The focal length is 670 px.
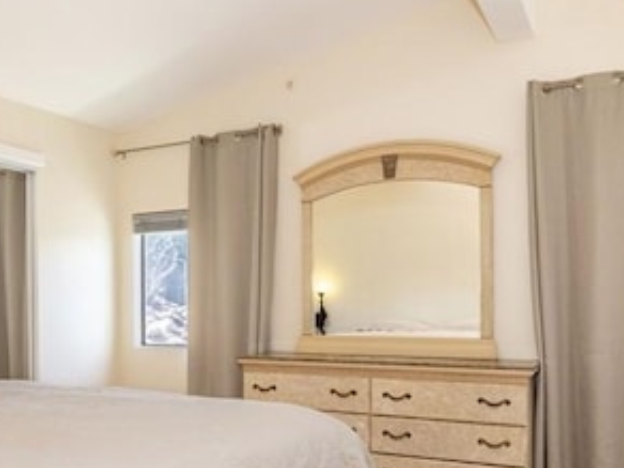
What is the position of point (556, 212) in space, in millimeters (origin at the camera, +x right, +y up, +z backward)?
(1207, 88, -3543)

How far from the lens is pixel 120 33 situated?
3.51 meters

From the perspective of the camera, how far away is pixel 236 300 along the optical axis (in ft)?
13.7

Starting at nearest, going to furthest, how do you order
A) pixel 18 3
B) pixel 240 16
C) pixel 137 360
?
pixel 18 3 → pixel 240 16 → pixel 137 360

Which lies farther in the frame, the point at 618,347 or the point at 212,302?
the point at 212,302

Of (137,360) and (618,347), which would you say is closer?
(618,347)

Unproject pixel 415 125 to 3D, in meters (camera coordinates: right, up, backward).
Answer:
(0.57, 0.60, -4.00)

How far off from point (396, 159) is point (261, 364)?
1.39 metres

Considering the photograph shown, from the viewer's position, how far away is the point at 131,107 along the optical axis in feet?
14.5

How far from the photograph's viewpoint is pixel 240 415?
191cm

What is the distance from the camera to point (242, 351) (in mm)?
4109

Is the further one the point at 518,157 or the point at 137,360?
the point at 137,360

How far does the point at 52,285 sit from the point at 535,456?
2.96 m

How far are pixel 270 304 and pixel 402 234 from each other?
3.01 feet

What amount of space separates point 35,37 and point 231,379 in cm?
222

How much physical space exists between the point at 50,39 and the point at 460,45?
2196mm

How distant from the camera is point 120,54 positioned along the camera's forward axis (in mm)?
3723

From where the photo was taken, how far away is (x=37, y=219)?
402cm

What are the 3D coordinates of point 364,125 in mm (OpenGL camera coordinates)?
(292, 625, -4126)

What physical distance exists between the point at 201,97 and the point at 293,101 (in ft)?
2.13

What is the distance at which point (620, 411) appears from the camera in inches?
131

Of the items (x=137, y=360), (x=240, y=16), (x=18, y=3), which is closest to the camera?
(x=18, y=3)

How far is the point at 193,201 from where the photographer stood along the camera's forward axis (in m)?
4.38
